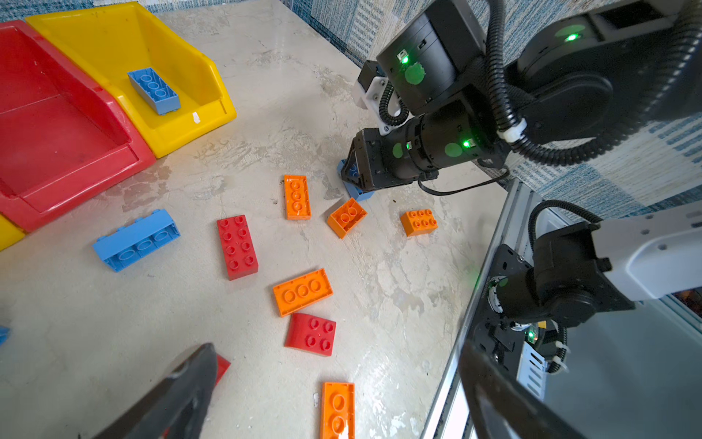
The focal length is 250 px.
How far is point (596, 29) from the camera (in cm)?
14.5
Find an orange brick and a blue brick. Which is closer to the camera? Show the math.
Orange brick: pixel (305, 290), depth ≈ 28.4 cm
Blue brick: pixel (120, 249), depth ≈ 22.7 cm
Compare the depths: 22.7 < 28.4
Answer: blue brick
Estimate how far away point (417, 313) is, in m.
0.32
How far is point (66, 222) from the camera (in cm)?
25.0
